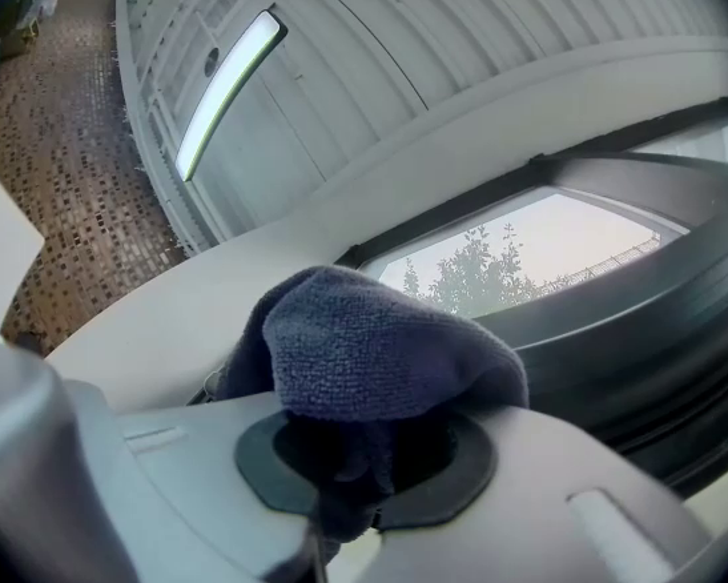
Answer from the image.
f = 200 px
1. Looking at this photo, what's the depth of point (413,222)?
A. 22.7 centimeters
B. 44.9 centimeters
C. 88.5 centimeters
C
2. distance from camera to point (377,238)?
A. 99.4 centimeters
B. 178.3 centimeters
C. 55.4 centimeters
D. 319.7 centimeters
A
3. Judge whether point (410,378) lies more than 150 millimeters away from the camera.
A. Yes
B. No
B
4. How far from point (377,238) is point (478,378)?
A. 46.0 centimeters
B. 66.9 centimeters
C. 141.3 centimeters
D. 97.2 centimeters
D
